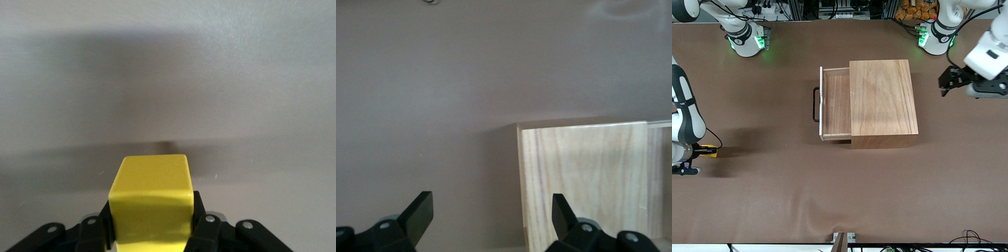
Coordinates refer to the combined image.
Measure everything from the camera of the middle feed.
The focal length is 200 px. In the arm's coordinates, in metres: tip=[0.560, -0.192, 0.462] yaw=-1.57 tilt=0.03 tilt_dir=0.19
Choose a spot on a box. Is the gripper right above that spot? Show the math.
Box: pixel (588, 181)
Where the gripper would land: (503, 139)
Offset right in the picture ≈ 0.181 m
Offset up in the picture ≈ -0.067 m
Picture right, in the arm's axes = (cos(yaw), sin(yaw)) = (cos(-1.57), sin(-1.57)) = (0.001, -1.000)
Picture up, in the arm's axes = (-sin(yaw), cos(yaw)) = (1.000, 0.001)
Move = offset right * picture right + offset up * picture up = 0.181 * (0.001, -1.000) + (-0.067) * (1.000, 0.001) = (-0.067, -0.181) m
Target = tip + move = (0.560, -0.192) + (-0.067, -0.181) = (0.493, -0.373) m
Length of the move = sqrt((-0.067)^2 + (-0.181)^2) = 0.193 m
Lined up (within 0.02 m)? 0.193 >= 0.02, so no
